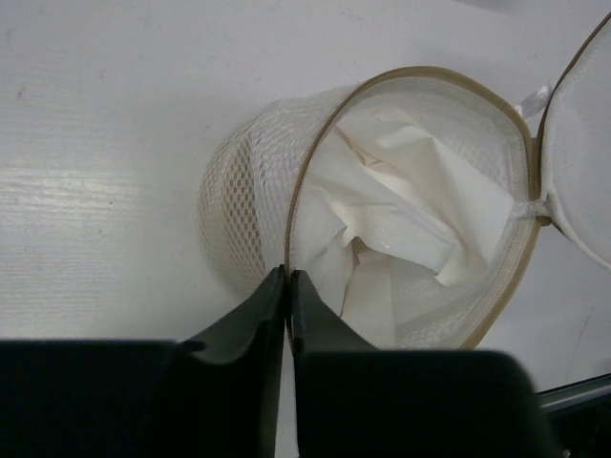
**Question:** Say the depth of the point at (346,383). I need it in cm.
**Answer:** 3.2 cm, roughly.

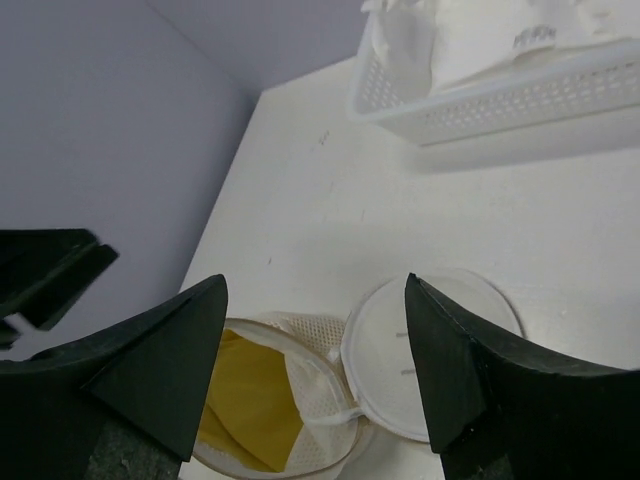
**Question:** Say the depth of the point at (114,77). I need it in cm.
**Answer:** 67.6 cm, roughly.

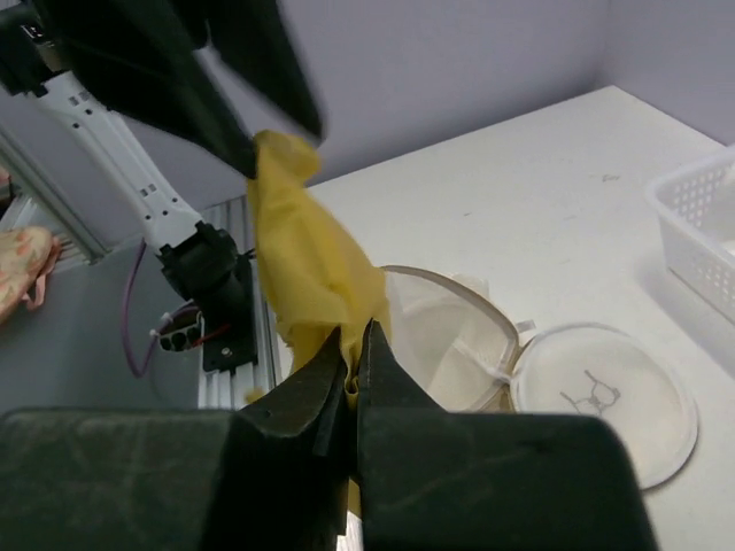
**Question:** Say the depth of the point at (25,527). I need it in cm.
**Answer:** 2.9 cm, roughly.

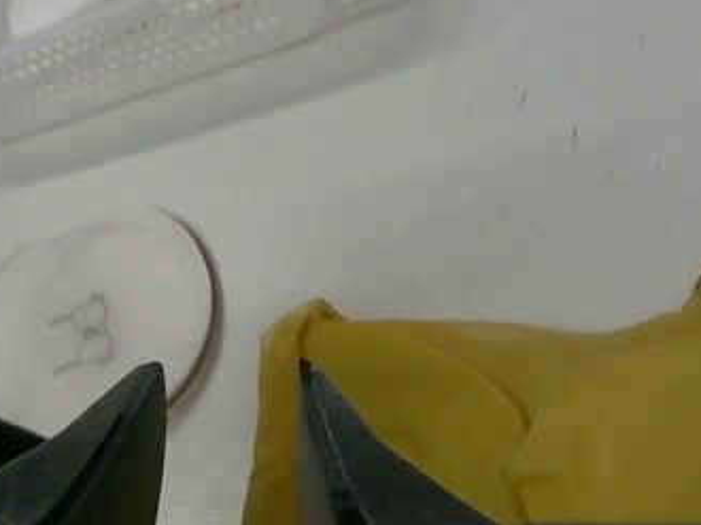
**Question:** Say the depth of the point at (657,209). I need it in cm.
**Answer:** 39.0 cm, roughly.

